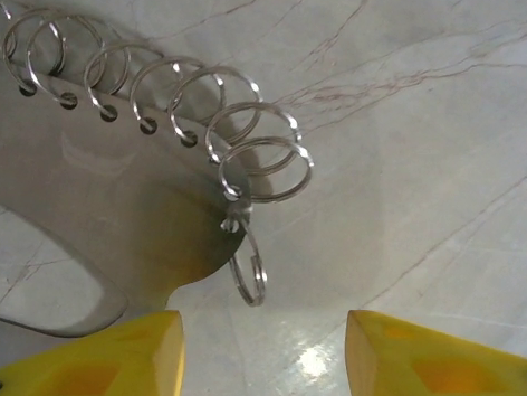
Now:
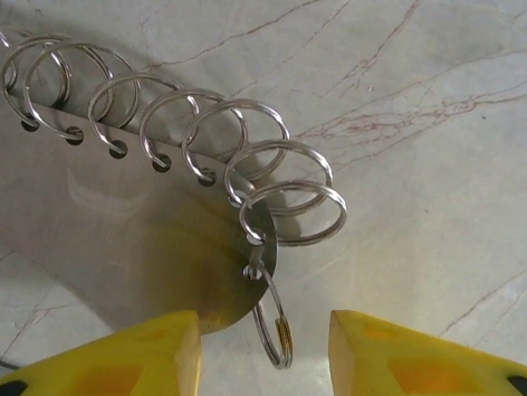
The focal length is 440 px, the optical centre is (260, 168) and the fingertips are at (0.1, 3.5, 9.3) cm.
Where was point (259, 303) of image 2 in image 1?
[235, 253]
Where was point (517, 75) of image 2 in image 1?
[456, 54]
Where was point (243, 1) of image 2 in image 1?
out of view
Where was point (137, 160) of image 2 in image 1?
[126, 123]
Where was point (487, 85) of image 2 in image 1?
[432, 62]
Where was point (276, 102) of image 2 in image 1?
[250, 73]
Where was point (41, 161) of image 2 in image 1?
[37, 124]
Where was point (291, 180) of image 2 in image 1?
[264, 137]
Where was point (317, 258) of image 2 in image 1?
[287, 214]
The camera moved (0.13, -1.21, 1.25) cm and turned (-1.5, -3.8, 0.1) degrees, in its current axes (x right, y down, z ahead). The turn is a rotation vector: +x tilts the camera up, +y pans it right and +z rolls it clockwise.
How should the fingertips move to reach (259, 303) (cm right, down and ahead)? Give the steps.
In image 1: (235, 253)
Lens distortion: small
Corrected for the turn = (235, 253) rotated by (1.5, 3.8, -0.1) degrees = (264, 241)
Parallax in y = 241 - 303 = -62 px
Pixels from centre = 241 - 168 = 73 px
Depth = (focal length * move down - pixels from centre * move ahead) / parallax = (440 * (-1.21) - 73 * 1.25) / (-62) = (-532.4 - 91.25) / (-62) = -623.65 / (-62) = 10.1 cm
Right of the camera = (x - centre x) * depth / focal length = (259 - 260) * 10.1 / 440 = 0.0 cm
Down from the camera = (y - centre y) * depth / focal length = (303 - 168) * 10.1 / 440 = 3.1 cm
From the fingertips = (right, down, depth) - fingertips = (0.0, 3.1, 10.1) - (0.1, 3.5, 9.3) = (-0.1, -0.4, 0.8) cm
Would the fingertips close on that exact spot? maybe
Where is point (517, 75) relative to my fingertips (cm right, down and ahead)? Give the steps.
In image 1: (456, 54)
Lens distortion: small
Corrected for the turn = (456, 54) rotated by (1.5, 3.8, -0.1) degrees = (493, 37)
Parallax in y = 37 - 75 = -38 px
Pixels from centre = 37 - 168 = -131 px
Depth = (focal length * move down - pixels from centre * move ahead) / parallax = (440 * (-1.21) - (-131) * 1.25) / (-38) = (-532.4 - (-163.75)) / (-38) = -368.65 / (-38) = 9.7 cm
Right of the camera = (x - centre x) * depth / focal length = (517 - 260) * 9.7 / 440 = 5.7 cm
Down from the camera = (y - centre y) * depth / focal length = (75 - 168) * 9.7 / 440 = -2.1 cm
From the fingertips = (right, down, depth) - fingertips = (5.7, -2.1, 9.7) - (0.1, 3.5, 9.3) = (5.6, -5.6, 0.4) cm
Would the fingertips close on that exact spot? no
